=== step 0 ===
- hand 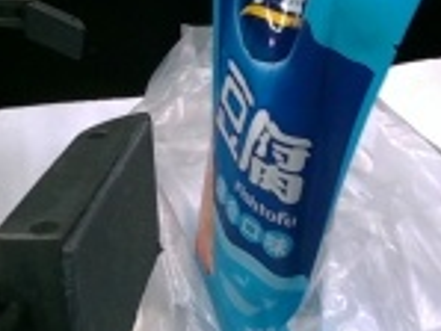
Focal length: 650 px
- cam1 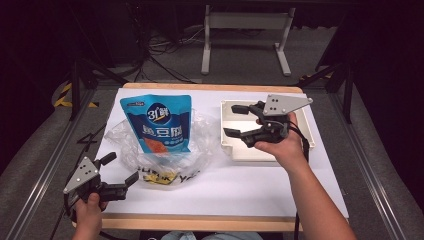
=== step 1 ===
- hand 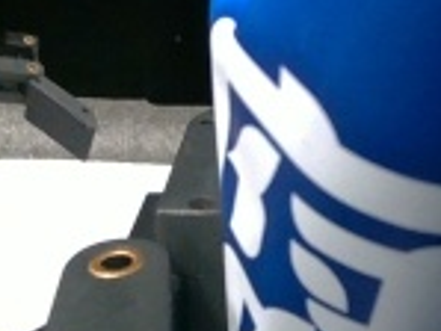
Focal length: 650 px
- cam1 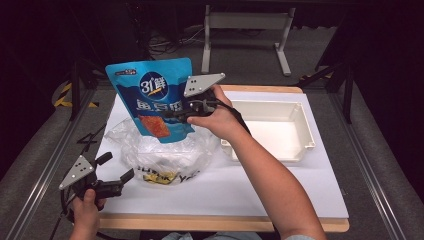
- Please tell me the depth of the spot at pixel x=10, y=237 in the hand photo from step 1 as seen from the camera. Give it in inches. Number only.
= 15.6
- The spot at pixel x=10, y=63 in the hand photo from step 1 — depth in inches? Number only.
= 11.8
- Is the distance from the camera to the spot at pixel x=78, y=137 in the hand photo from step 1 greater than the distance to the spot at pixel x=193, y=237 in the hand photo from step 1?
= yes
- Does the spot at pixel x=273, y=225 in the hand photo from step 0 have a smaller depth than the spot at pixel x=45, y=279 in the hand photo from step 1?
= yes
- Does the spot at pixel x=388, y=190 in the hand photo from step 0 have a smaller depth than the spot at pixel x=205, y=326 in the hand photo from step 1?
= no
